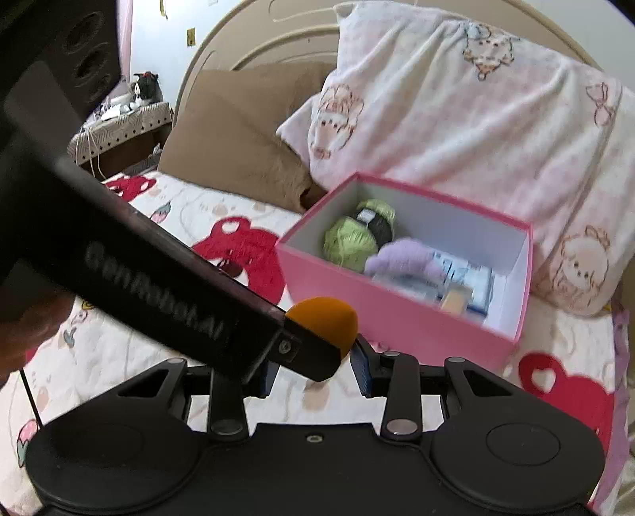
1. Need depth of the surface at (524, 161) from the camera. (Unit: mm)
314 millimeters
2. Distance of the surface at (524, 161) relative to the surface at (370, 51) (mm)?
293 millimeters
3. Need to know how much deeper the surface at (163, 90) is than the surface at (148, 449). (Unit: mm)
1116 millimeters
